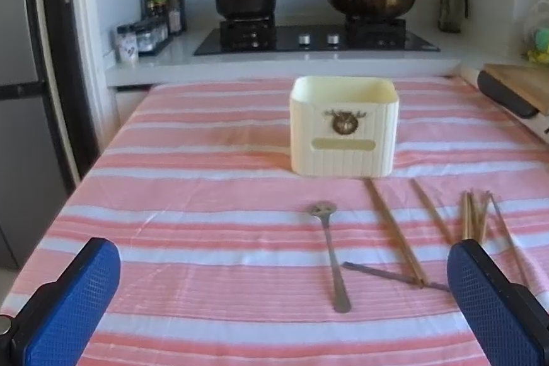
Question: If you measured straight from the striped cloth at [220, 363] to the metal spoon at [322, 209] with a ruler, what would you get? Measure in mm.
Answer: 262 millimetres

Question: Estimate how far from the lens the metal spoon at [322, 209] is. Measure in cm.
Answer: 51.6 centimetres

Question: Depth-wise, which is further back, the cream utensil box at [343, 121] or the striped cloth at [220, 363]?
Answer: the cream utensil box

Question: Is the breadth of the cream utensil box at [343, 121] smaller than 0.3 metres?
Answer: yep

